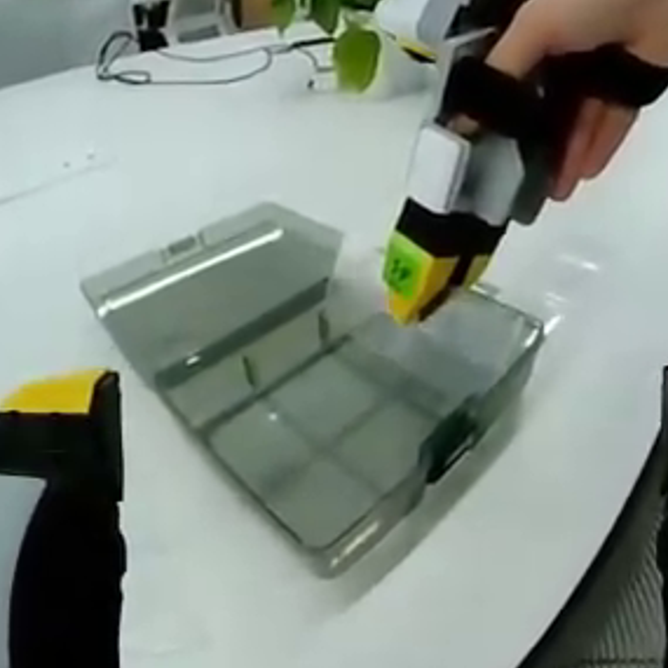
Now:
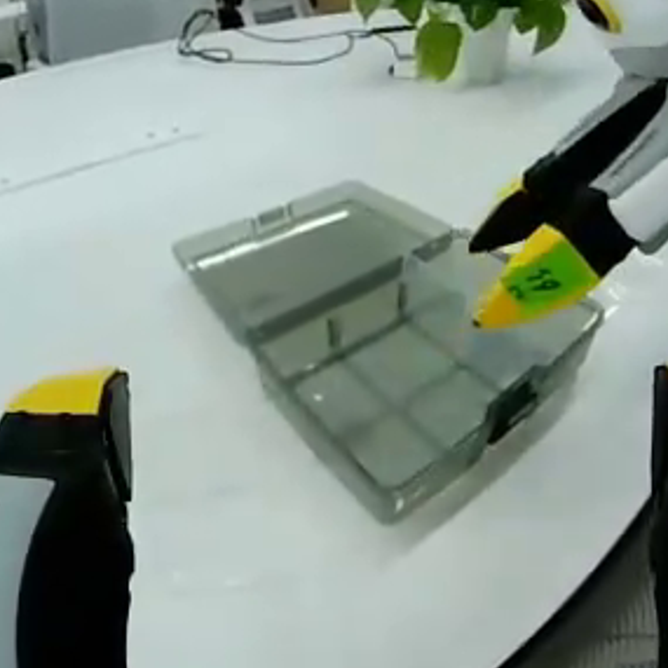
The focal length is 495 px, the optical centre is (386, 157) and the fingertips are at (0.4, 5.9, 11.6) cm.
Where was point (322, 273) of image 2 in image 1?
[237, 304]
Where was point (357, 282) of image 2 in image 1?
[276, 311]
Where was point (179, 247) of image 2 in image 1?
[87, 285]
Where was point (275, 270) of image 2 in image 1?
[187, 305]
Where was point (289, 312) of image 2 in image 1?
[202, 351]
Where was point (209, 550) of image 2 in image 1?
[137, 615]
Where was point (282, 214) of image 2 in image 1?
[194, 243]
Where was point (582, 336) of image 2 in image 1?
[524, 354]
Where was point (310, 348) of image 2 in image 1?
[226, 389]
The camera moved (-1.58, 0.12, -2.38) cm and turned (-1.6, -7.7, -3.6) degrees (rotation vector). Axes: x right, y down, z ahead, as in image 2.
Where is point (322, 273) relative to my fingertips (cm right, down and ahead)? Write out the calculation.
Same point in image 1: (237, 304)
Lens distortion: too large to triangulate
Estimated depth ~ 30.1 cm
Right of the camera ~ -4.0 cm
Down from the camera ~ 7.2 cm
From the fingertips = (right, down, depth) - fingertips = (-4.0, 7.2, 30.1) - (0.4, 5.9, 11.6) = (-4.4, 1.3, 18.5) cm
Between the fingers? no
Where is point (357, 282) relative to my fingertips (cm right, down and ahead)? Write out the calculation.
Same point in image 1: (276, 311)
Lens distortion: too large to triangulate
Estimated depth ~ 27.4 cm
Right of the camera ~ -1.7 cm
Down from the camera ~ 7.1 cm
From the fingertips = (right, down, depth) - fingertips = (-1.7, 7.1, 27.4) - (0.4, 5.9, 11.6) = (-2.1, 1.2, 15.8) cm
Between the fingers? no
